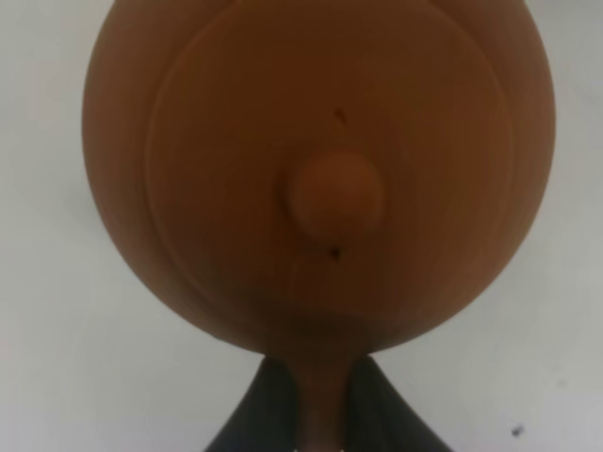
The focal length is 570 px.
Say how far the point at 48,108 is from the point at 410,371.
Options: 8 inches | 13 inches
8 inches
Which would the camera see as farther away: the point at 577,298 or the point at 48,108?
Options: the point at 577,298 | the point at 48,108
the point at 48,108
What distance is the point at 494,391 from the camera at?
Options: 10 inches | 5 inches
10 inches
